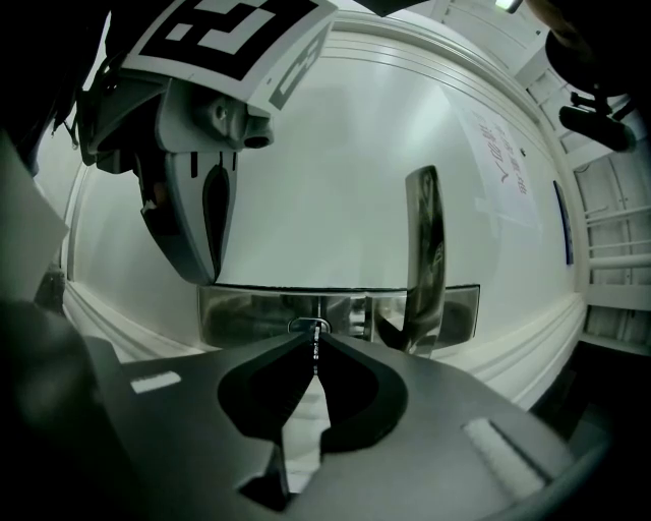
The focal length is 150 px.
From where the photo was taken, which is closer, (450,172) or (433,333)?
(433,333)

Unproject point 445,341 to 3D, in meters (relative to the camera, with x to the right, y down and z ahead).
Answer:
(0.133, 0.094, 0.131)

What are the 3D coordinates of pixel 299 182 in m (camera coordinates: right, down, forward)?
(-0.027, -0.079, 0.154)

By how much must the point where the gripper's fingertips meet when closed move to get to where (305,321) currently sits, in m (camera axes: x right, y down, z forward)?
(-0.010, 0.005, 0.024)

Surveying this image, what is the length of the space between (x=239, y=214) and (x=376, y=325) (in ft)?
0.585

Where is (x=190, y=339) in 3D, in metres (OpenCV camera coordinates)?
(-0.157, 0.097, 0.133)

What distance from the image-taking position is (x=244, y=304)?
0.136 metres

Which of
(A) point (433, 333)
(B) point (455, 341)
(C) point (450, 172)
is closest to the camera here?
(A) point (433, 333)

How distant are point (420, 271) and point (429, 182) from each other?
52mm

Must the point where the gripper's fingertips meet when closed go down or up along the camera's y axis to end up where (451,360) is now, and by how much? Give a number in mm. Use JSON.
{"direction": "down", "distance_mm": 65}

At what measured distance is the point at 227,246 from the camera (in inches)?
5.93

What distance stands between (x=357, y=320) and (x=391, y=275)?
0.056m

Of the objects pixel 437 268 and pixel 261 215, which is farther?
pixel 261 215

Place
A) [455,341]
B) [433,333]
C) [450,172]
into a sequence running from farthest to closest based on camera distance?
1. [450,172]
2. [455,341]
3. [433,333]

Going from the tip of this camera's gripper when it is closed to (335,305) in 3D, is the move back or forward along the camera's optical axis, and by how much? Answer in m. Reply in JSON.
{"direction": "forward", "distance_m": 0.026}

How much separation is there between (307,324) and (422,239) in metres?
0.112

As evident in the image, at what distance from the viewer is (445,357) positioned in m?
0.127

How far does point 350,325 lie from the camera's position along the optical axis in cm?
12.9

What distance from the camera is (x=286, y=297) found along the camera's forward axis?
0.135 metres

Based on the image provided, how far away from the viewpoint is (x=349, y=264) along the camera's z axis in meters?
0.148

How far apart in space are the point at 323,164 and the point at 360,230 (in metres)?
0.085

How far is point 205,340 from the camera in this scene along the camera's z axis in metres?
0.132

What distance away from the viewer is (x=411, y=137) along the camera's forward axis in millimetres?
156

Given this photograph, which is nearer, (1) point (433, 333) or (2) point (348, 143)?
(1) point (433, 333)

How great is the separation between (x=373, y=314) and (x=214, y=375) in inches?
4.79

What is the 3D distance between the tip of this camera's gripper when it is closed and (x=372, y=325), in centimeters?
5.4

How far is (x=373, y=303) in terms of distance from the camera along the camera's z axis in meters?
0.129
